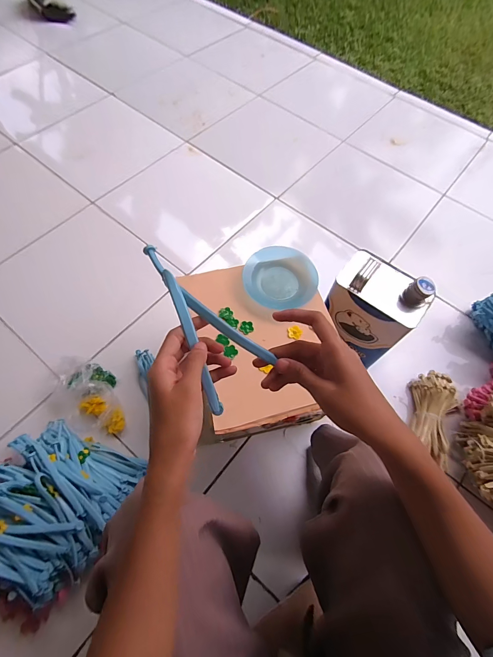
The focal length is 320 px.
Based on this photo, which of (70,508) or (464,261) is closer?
(70,508)

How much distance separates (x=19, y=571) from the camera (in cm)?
49.7

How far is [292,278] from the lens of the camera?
0.564 m

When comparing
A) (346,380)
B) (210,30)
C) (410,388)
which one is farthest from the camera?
(210,30)

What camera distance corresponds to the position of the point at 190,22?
4.733ft

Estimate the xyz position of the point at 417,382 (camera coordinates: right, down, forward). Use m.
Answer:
(0.386, 0.122, 0.720)

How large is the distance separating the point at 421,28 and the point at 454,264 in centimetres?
178.9

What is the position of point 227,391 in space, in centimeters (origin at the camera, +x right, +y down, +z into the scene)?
(-2.8, 9.4, 47.6)

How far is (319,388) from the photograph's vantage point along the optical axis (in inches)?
10.55

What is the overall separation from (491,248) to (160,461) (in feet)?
3.657

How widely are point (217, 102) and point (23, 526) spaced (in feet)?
4.399

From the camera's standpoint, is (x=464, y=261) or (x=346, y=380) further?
(x=464, y=261)

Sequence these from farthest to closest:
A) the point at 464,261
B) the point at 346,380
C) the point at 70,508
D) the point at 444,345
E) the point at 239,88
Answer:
the point at 239,88, the point at 464,261, the point at 444,345, the point at 70,508, the point at 346,380

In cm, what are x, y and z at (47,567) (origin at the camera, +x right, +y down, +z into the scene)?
(-31.4, 37.8, 50.5)

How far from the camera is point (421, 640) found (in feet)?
0.886

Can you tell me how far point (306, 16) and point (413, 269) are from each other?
5.661ft

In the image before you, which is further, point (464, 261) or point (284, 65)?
point (284, 65)

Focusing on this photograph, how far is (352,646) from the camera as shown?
333 millimetres

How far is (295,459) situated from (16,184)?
1.186 meters

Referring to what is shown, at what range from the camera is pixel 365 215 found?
207.2 cm

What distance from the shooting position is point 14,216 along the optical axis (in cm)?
106.0

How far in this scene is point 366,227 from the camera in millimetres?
2094

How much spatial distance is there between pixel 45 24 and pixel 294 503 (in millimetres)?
1987
